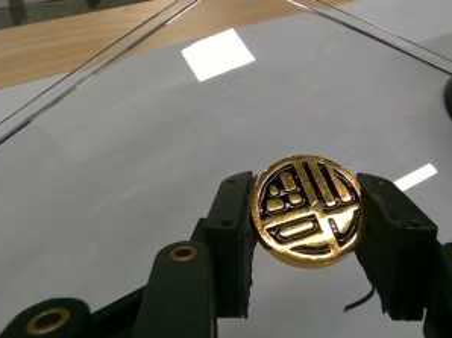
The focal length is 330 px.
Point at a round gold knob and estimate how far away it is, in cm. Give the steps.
Pixel: (308, 215)
Endpoints: (298, 157), (316, 266)
Size in the image = sqrt((316 - 298)^2 + (266 - 157)^2) = 110 px
Physical size ≈ 2.9 cm
Distance = focal length * physical size / size in the image = 330 * 2.9 / 110 = 8.7 cm
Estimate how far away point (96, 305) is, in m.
0.156
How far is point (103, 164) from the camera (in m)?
0.192
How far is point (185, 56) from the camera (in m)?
0.241
